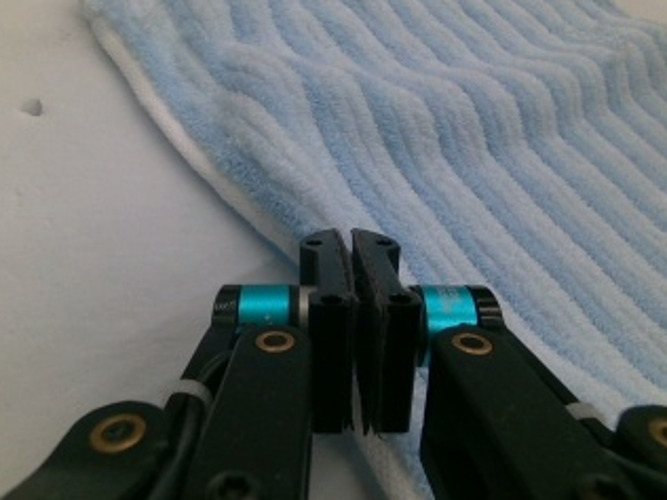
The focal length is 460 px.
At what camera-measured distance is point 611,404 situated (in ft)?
0.337

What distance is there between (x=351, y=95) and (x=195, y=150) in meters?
0.053

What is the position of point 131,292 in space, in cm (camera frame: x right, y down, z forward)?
(-4.7, 1.0, 10.3)

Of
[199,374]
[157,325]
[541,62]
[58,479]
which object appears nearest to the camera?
[58,479]

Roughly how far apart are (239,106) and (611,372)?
11.9 centimetres

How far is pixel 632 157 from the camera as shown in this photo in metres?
0.185

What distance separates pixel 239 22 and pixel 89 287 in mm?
113

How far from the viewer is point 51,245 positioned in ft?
0.338

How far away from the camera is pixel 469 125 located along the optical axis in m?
0.158

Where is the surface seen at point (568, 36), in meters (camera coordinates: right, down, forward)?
(0.107, -0.097, 0.216)

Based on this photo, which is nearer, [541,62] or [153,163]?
[153,163]

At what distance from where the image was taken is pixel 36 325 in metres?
0.093

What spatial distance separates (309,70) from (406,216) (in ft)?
0.193

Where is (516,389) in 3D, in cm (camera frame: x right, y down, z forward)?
(2.4, 1.9, 6.3)

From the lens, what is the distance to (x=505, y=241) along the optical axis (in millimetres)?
136

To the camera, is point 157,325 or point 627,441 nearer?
point 627,441

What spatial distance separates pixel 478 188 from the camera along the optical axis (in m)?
0.151

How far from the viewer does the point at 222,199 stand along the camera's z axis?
0.123 m

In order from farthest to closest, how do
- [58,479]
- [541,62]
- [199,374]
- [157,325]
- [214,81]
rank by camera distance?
[541,62] → [214,81] → [157,325] → [199,374] → [58,479]

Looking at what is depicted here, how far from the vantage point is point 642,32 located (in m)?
0.223

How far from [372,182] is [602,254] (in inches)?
3.03

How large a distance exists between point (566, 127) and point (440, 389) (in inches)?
5.92

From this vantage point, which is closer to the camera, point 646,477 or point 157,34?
point 646,477
